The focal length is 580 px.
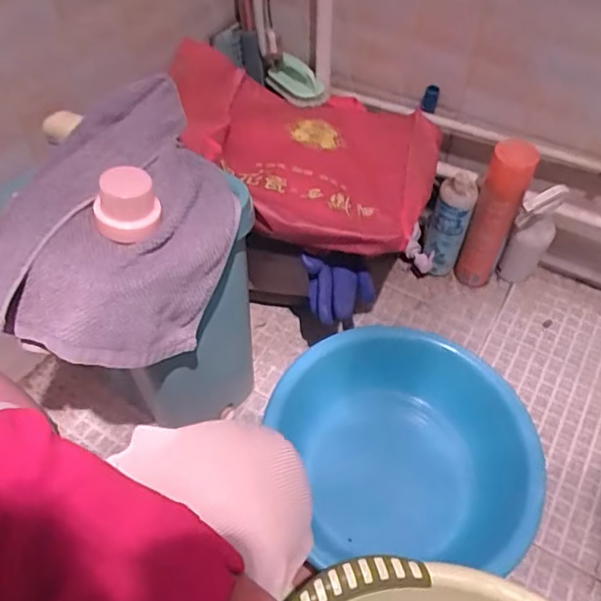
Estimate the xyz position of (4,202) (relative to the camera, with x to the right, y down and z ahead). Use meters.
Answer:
(-0.303, -0.100, 0.589)

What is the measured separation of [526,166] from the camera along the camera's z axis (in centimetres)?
80.1

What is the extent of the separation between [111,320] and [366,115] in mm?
592

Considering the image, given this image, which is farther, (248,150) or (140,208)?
(248,150)

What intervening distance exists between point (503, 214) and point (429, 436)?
0.348 m

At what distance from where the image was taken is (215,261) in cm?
56.9

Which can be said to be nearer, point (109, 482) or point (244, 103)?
point (109, 482)

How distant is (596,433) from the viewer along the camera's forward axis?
846 millimetres

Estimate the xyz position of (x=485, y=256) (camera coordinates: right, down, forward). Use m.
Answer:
(0.306, -0.073, 0.954)

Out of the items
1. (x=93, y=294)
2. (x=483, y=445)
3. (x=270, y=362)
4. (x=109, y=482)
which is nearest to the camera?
(x=109, y=482)

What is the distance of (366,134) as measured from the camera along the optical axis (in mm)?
914

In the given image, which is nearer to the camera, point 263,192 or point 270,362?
point 263,192

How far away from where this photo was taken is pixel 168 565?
0.271m

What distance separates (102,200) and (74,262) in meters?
0.061

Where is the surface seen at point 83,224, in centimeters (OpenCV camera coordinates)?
(-19.9, -7.0, 52.9)

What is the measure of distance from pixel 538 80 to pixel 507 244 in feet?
0.819

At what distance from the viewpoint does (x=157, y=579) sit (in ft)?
0.870

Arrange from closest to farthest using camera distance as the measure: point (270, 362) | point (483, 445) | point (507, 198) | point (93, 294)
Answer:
1. point (93, 294)
2. point (483, 445)
3. point (507, 198)
4. point (270, 362)

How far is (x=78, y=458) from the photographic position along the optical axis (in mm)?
295

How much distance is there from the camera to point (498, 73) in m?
0.819

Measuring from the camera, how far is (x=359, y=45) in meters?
0.946

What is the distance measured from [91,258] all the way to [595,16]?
663 millimetres

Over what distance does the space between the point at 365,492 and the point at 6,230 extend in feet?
1.782
